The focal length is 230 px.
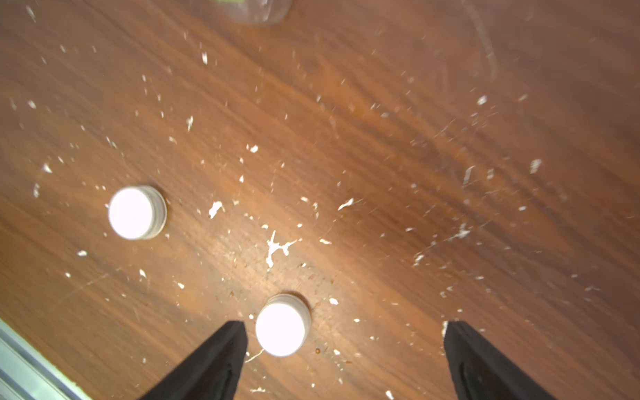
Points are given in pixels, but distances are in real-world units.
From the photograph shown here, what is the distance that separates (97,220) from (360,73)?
252 mm

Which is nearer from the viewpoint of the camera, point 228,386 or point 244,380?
point 228,386

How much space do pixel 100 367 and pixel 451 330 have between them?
0.933 ft

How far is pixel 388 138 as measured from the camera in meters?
0.177

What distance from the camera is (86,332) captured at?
0.707 feet

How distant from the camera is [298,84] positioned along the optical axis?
0.617 ft

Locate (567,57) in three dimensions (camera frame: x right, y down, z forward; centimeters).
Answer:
(18.3, -9.8, 15.9)

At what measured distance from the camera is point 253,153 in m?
0.193

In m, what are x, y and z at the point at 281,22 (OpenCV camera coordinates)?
(-0.030, -0.134, 0.191)

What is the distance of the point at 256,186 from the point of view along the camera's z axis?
19.3 cm

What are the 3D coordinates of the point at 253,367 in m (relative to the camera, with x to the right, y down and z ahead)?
(-0.054, 0.128, 0.193)

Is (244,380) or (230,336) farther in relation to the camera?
(244,380)

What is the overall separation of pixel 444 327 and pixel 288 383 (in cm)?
13.0

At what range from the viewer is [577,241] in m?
0.157

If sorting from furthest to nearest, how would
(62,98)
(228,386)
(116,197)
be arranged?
(62,98) > (116,197) > (228,386)

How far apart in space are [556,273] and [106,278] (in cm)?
36.2

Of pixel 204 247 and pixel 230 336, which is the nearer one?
pixel 230 336

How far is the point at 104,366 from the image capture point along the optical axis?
0.698 ft

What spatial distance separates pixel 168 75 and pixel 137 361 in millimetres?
228

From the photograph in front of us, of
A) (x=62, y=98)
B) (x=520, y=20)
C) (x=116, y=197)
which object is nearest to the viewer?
(x=520, y=20)

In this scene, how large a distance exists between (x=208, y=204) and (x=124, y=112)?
105mm

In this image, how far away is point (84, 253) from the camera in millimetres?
216

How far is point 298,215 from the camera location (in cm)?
18.7
